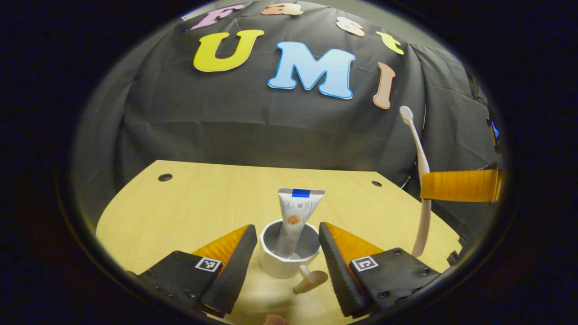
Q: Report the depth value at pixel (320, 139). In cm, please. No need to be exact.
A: roughly 61 cm
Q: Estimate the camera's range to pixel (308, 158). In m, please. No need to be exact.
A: roughly 0.64 m
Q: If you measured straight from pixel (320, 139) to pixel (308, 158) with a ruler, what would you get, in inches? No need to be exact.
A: roughly 4 in
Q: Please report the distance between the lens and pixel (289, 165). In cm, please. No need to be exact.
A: roughly 64 cm
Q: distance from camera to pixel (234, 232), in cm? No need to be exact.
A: roughly 12 cm
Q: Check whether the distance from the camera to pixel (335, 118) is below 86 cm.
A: yes
